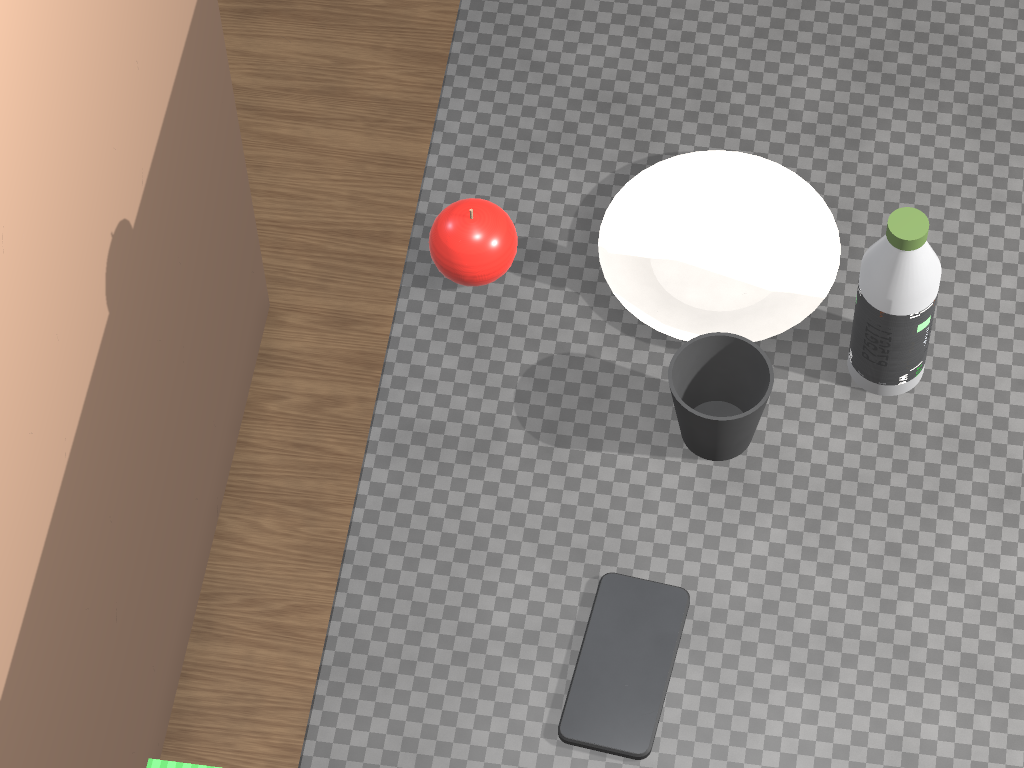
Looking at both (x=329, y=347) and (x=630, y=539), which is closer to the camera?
(x=630, y=539)

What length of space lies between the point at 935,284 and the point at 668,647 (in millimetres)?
332

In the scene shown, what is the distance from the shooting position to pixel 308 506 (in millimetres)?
2928

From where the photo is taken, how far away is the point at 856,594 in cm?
201.3

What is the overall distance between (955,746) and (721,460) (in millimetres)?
288

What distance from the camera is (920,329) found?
2.041 m

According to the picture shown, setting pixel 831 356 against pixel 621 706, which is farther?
pixel 831 356

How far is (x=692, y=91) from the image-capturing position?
7.479 ft

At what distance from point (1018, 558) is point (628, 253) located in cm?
39.7

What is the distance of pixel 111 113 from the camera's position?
2.298 meters

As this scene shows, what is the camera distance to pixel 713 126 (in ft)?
7.410

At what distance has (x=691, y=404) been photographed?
209.5 centimetres

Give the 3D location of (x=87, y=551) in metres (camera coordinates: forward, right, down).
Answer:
(2.382, -0.371, 0.146)

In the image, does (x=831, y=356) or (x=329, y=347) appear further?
(x=329, y=347)

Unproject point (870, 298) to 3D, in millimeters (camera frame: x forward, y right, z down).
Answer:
(2018, 265, -63)

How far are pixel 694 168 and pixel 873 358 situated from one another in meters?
0.248

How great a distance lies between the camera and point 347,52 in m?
3.277
